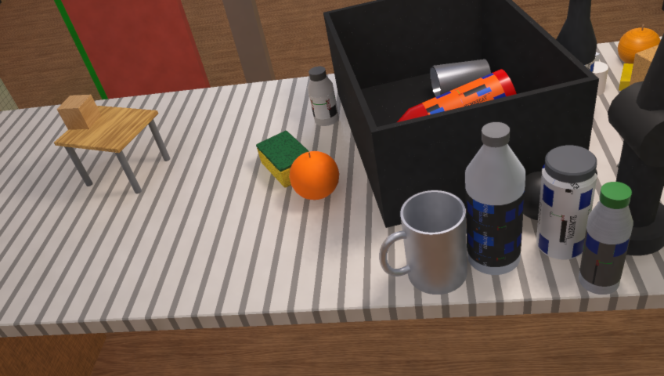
1. What is the depth separation between the sponge near <280, 155> and the spot at pixel <140, 18>, the farther of the two in mm? Tell me briefly.
1087 millimetres farther.
2. What is the depth separation between the bottle near <607, 240> and the spot at pixel <164, 81>, the farther of the two in mm? Tell me briefly.
1562 millimetres farther.
3. What is the depth separation between the mug near <431, 251> and the spot at pixel <455, 78>, the farther of the two in mm? Tell me briefly.
338 millimetres farther.
